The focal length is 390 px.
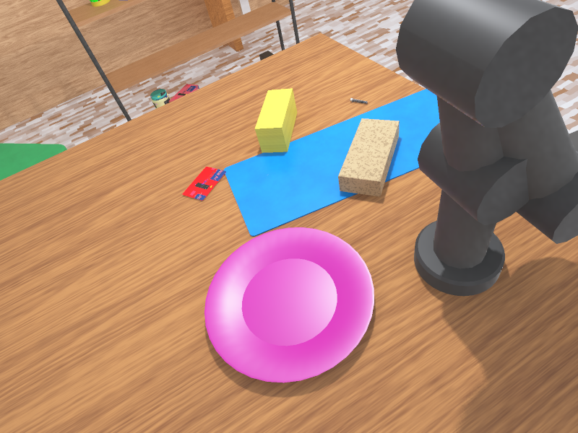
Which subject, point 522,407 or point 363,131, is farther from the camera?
point 363,131

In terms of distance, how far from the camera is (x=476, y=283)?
1.680ft

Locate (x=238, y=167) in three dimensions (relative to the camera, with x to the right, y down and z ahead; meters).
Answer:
(-0.105, -0.101, 0.802)

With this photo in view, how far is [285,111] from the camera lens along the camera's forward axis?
0.793m

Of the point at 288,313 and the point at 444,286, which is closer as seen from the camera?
the point at 444,286

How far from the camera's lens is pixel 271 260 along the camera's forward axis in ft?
2.067

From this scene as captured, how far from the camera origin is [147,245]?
0.711 metres

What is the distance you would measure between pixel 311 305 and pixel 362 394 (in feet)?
0.452

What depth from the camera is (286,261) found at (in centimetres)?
62.5

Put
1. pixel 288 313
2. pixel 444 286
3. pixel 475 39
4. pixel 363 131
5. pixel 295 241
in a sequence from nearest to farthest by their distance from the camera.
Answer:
pixel 475 39, pixel 444 286, pixel 288 313, pixel 295 241, pixel 363 131

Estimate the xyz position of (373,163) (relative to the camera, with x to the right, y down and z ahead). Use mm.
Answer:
(148, -93, 682)

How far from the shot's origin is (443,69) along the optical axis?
0.300 metres

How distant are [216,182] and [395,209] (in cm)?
35.5

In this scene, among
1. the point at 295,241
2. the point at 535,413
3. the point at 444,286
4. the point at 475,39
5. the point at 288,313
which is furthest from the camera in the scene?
the point at 295,241

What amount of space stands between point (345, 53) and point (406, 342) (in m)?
0.792

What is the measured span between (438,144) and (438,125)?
22 mm

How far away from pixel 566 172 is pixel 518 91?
0.146 meters

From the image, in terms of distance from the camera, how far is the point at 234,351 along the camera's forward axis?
0.531 m

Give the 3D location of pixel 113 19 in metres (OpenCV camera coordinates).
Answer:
(-1.110, -1.242, 2.452)

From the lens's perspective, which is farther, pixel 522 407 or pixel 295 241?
pixel 295 241

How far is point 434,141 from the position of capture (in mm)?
430

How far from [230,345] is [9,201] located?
678 millimetres

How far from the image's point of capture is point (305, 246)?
630 mm
